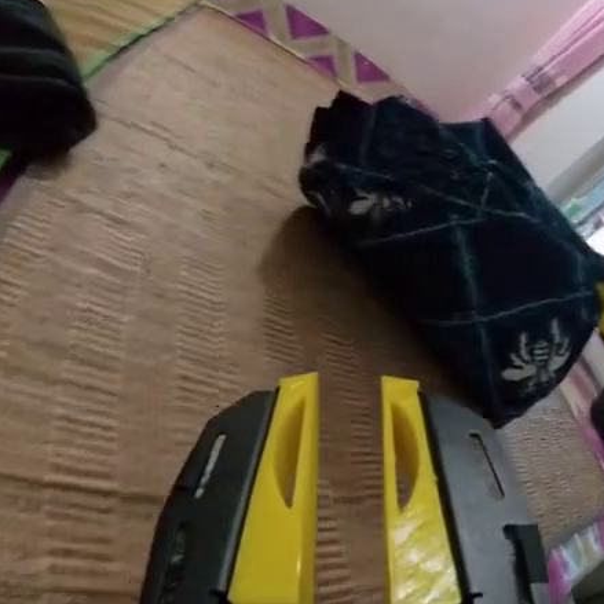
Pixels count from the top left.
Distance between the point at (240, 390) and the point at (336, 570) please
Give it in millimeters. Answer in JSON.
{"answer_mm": 145}

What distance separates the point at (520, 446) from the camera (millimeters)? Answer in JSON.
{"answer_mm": 475}

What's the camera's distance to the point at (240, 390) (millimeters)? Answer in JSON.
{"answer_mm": 278}

